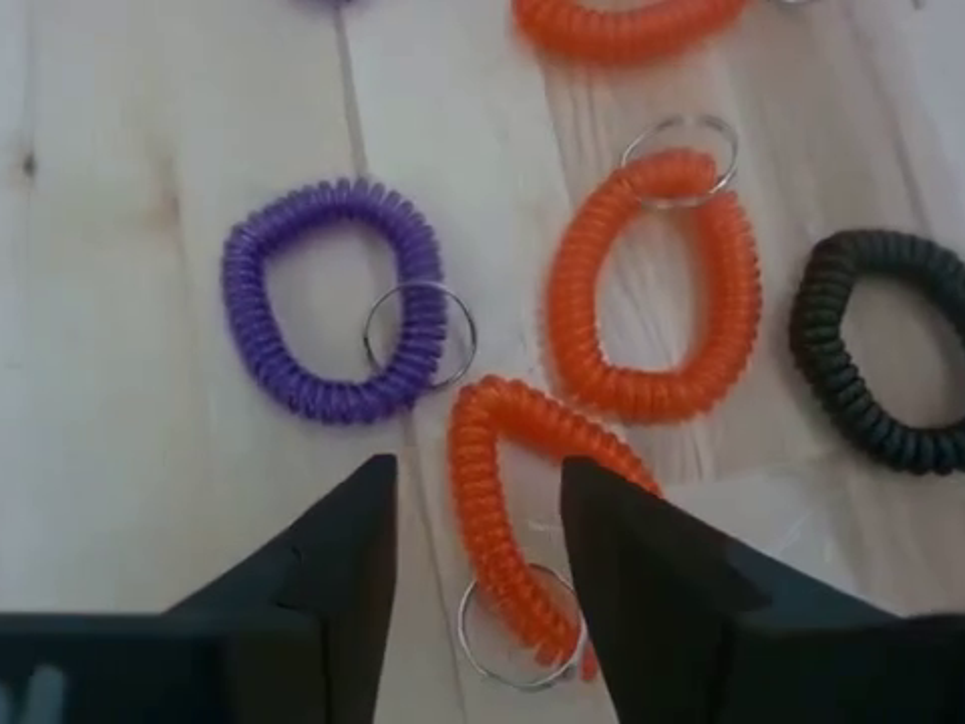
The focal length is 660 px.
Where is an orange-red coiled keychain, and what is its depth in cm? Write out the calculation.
Pixel: (668, 179)
Opposite edges: (551, 268), (756, 268)
Span in pixels = 756 - 551 = 205 px
Real span ≈ 4.3 cm
Distance from the camera = focal length × real span / span in pixels = 660 × 4.3 / 205 = 13.8 cm
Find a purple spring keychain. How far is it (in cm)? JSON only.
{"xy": [338, 403], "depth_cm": 13.1}
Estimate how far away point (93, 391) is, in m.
0.140
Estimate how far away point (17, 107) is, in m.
0.153
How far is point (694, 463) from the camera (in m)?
0.137
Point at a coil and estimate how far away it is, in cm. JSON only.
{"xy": [959, 445], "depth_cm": 13.1}
